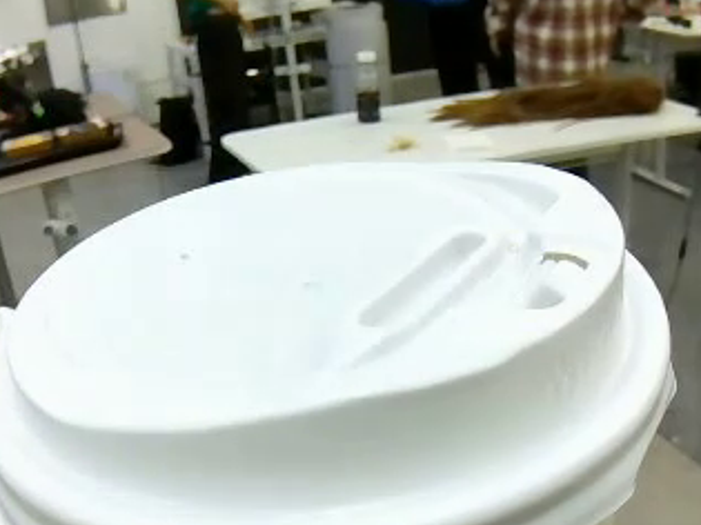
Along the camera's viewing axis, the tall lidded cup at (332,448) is 64 millimeters out.
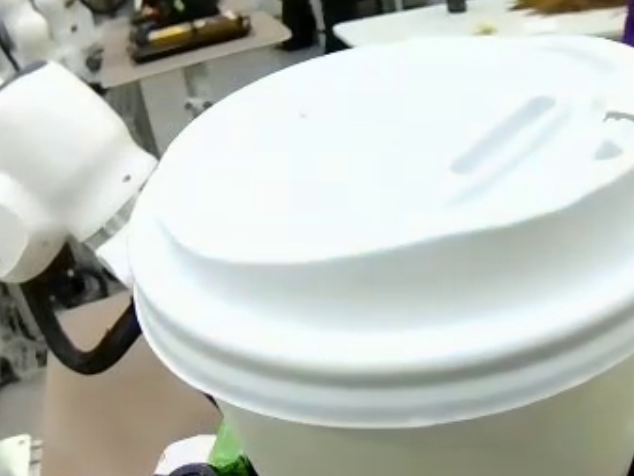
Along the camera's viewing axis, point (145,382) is 766 millimeters out.
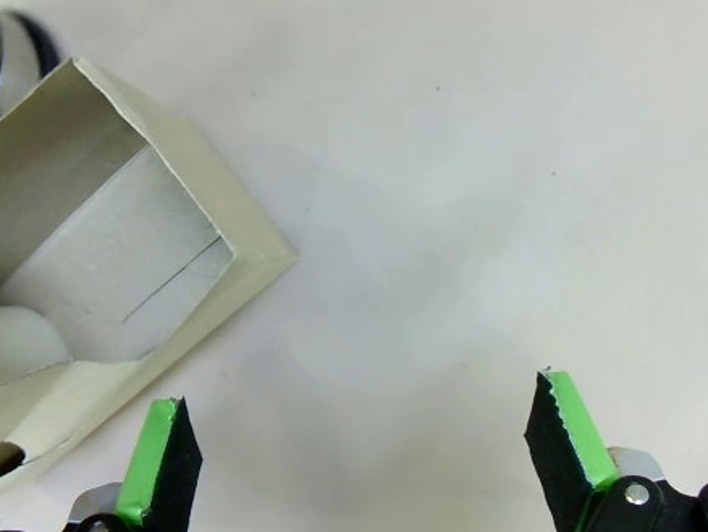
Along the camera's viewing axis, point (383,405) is 235 millimeters out.
